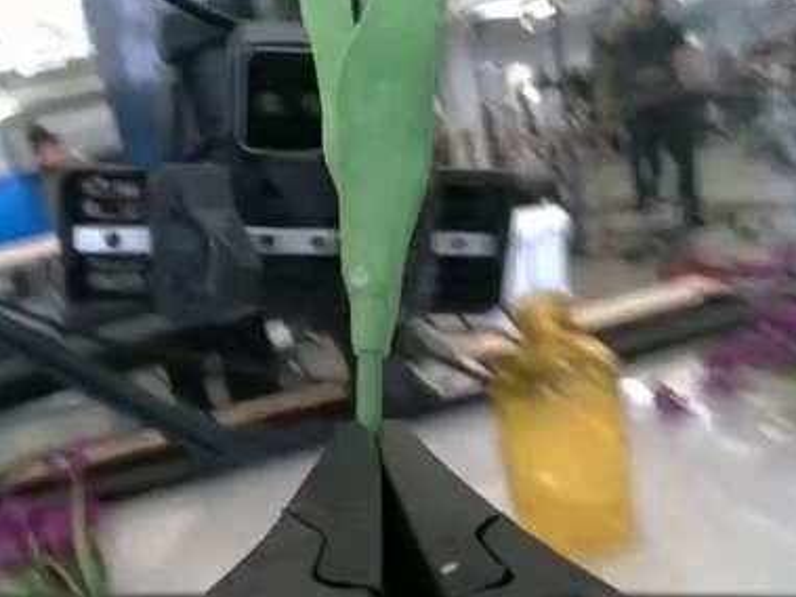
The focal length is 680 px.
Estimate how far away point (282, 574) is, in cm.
6.1
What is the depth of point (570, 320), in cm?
34.0
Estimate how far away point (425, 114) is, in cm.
10.6
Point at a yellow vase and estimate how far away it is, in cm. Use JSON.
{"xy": [555, 394], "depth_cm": 33.1}
